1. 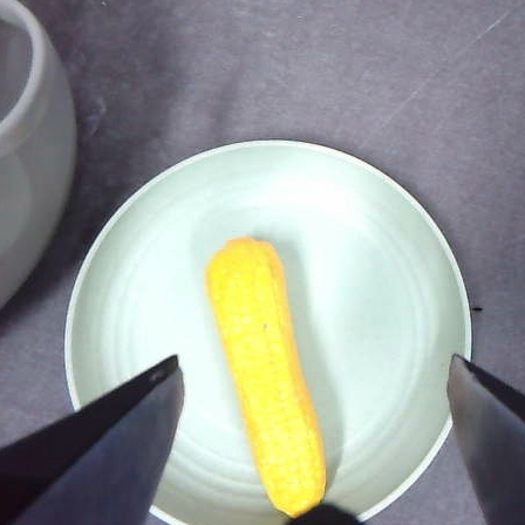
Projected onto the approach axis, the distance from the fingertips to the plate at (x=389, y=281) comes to 15.1 centimetres.
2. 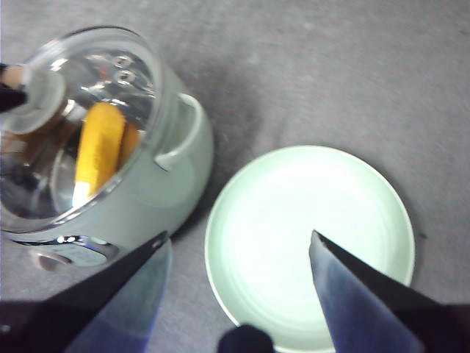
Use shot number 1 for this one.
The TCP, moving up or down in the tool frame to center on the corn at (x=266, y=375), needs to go 6.4 centimetres down.
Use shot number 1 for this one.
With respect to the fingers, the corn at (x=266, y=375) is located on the left.
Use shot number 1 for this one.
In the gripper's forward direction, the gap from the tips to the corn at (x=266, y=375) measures 9.5 centimetres.
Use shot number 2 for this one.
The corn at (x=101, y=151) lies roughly 29.9 centimetres from the fingertips.
